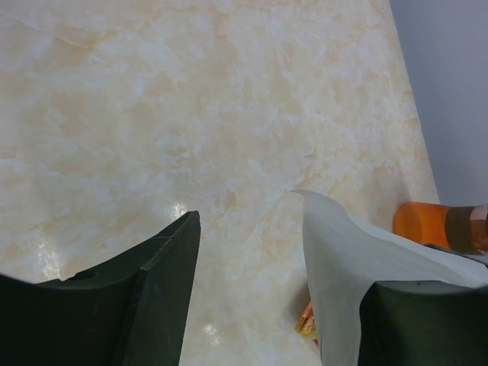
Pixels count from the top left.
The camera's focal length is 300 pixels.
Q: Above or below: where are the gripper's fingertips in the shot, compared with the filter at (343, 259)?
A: The gripper's fingertips appear above the filter at (343, 259) in the shot.
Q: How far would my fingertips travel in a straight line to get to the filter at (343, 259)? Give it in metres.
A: That's about 0.067 metres.
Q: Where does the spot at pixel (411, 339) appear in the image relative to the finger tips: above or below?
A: The spot at pixel (411, 339) appears below the finger tips in the image.
